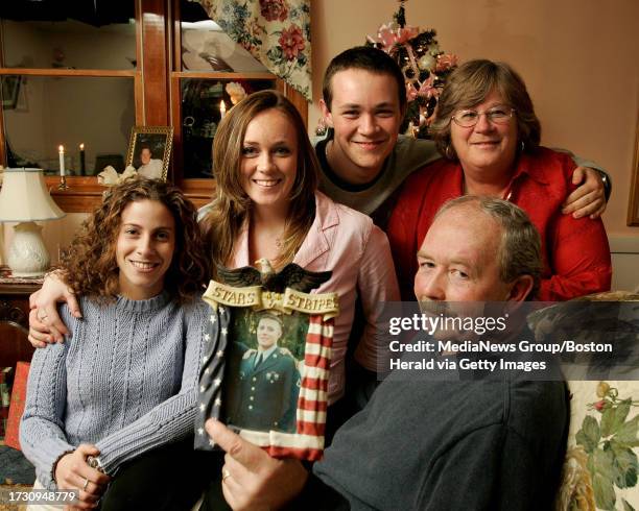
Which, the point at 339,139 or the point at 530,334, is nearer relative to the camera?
the point at 530,334

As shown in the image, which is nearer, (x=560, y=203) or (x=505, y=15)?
(x=560, y=203)

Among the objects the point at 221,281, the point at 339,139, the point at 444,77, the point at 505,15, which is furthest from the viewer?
the point at 505,15

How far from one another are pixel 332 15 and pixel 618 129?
169 centimetres

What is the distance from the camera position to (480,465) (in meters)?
0.89

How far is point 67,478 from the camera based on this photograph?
125cm

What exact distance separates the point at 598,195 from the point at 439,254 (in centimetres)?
72

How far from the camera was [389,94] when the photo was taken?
1592mm

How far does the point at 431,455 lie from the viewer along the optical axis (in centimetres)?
95

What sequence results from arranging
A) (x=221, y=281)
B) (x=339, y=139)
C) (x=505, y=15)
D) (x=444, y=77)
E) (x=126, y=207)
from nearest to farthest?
(x=221, y=281) → (x=126, y=207) → (x=339, y=139) → (x=444, y=77) → (x=505, y=15)

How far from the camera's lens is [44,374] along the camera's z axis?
4.57ft

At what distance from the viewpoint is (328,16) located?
299 centimetres

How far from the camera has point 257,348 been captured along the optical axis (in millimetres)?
898

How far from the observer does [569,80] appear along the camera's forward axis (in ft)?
10.0

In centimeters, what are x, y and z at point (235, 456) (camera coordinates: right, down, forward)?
(-13, 31, 87)

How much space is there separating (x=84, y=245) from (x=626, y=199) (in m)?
2.92

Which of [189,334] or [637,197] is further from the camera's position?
[637,197]

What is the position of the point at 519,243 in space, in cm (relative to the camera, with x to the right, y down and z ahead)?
(38, -2, 106)

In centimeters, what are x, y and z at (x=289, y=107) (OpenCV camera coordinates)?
(-7, -36, 137)

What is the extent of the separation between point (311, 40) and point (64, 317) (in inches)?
82.8

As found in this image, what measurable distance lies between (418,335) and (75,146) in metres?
2.71

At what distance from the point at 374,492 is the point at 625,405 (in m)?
0.45

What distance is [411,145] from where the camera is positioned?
1853 mm
